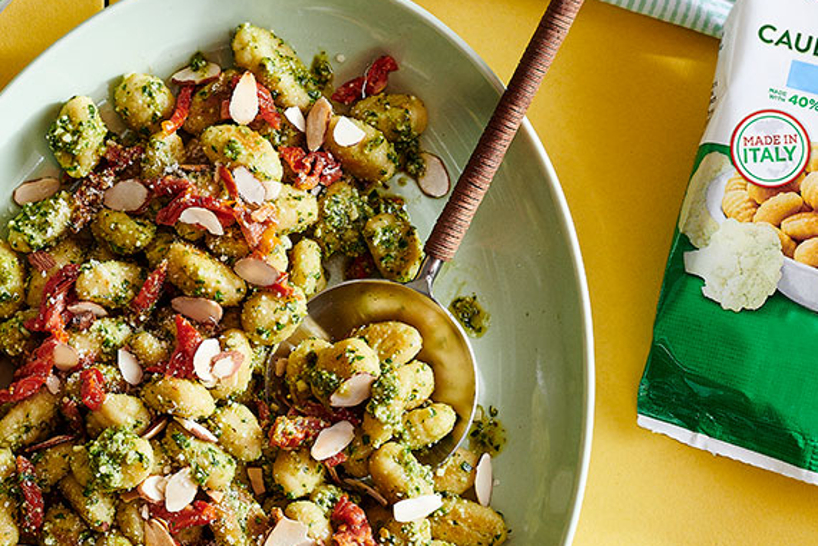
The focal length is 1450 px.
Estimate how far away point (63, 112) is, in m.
0.523
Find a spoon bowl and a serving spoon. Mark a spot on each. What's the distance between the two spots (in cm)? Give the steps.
Spoon bowl: at (417, 315), depth ~ 53.9 cm
Serving spoon: at (482, 171), depth ~ 51.4 cm
Gap across the image ~ 5.6 cm
Depth gap = 53.9 - 51.4 = 2.5 cm
Distance = sqrt(gap across the image**2 + depth gap**2) = sqrt(5.6**2 + 2.5**2) = 6.1 cm
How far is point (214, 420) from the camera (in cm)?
51.7
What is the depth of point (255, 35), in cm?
53.0
